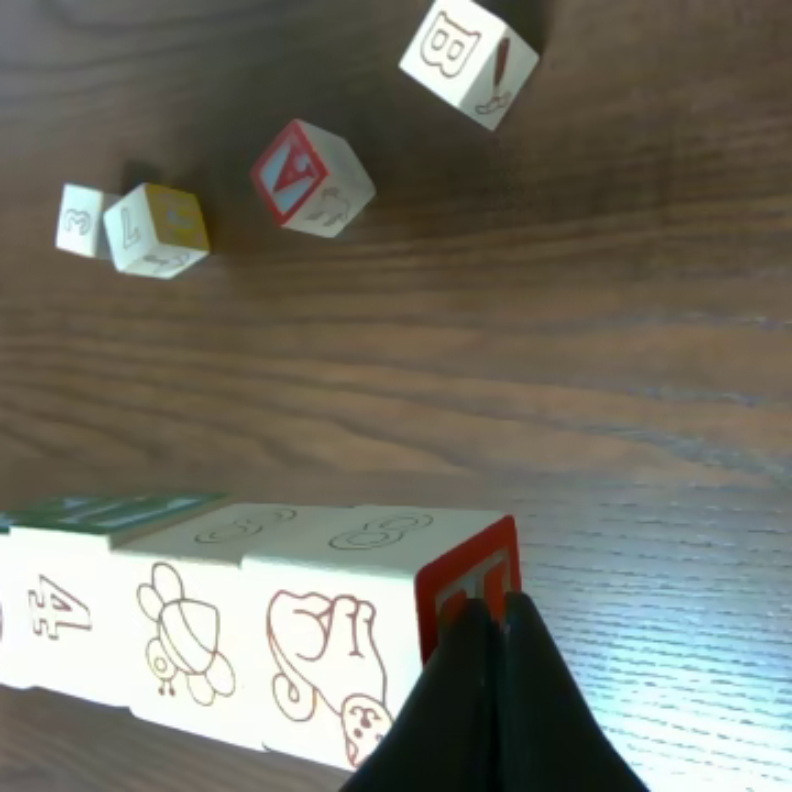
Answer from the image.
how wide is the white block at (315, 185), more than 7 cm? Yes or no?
no
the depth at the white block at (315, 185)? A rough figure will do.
26 cm
